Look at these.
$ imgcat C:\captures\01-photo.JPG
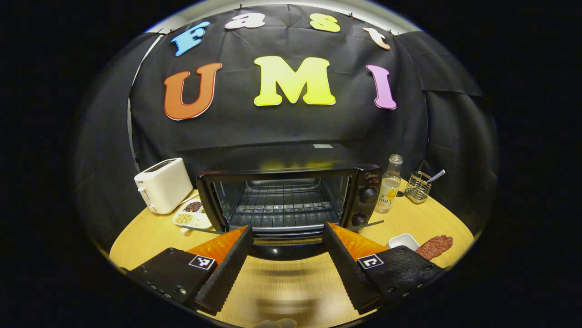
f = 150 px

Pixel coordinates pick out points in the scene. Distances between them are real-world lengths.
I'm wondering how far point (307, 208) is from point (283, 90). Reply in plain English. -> Point (283, 90) and point (307, 208) sit about 48.1 centimeters from each other.
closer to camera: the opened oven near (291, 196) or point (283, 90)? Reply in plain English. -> Checking the opened oven near (291, 196) against point (283, 90), the one with less depth is the opened oven near (291, 196).
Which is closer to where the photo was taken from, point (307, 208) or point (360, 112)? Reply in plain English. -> Looking at point (307, 208) and point (360, 112), what sits nearer the lens is point (307, 208).
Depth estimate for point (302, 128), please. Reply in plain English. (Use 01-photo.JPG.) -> The distance from the camera to point (302, 128) is 53.4 centimeters.
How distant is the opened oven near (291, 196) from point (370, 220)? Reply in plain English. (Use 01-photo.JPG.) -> distance from point (370, 220) to the opened oven near (291, 196) is roughly 22.7 centimeters
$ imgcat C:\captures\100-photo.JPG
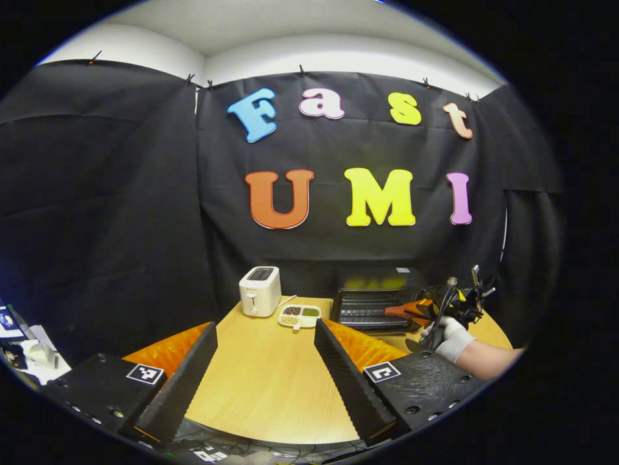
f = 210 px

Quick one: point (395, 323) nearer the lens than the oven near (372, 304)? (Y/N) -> Y
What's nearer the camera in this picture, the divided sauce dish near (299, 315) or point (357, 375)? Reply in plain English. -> Looking at the divided sauce dish near (299, 315) and point (357, 375), what sits nearer the lens is point (357, 375).
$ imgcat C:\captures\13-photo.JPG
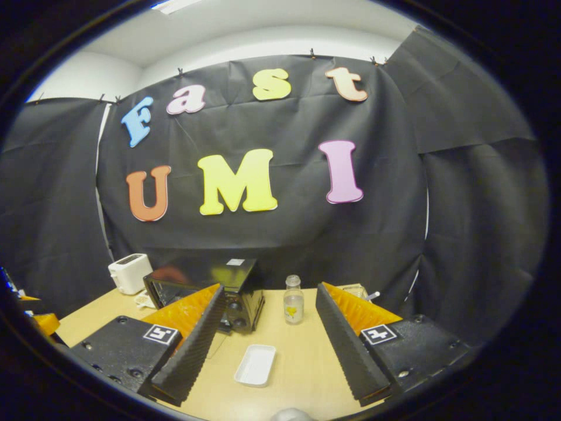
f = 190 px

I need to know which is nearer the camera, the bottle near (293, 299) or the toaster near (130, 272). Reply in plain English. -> Out of the bottle near (293, 299) and the toaster near (130, 272), closest to the camera is the bottle.
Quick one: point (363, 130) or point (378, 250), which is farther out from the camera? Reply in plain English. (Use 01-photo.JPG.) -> From the camera's viewpoint, the farther of point (378, 250) and point (363, 130) is point (363, 130).
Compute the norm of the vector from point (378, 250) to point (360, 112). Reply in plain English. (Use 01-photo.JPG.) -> Going straight from point (378, 250) to point (360, 112) covers 61.8 centimeters.
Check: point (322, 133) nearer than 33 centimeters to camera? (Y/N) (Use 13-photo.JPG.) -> N
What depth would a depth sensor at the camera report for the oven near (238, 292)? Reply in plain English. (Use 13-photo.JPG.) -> The camera is separated from the oven near (238, 292) by 37.8 centimeters.
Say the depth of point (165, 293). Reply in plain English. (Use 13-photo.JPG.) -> The camera depth at point (165, 293) is 47.0 centimeters.
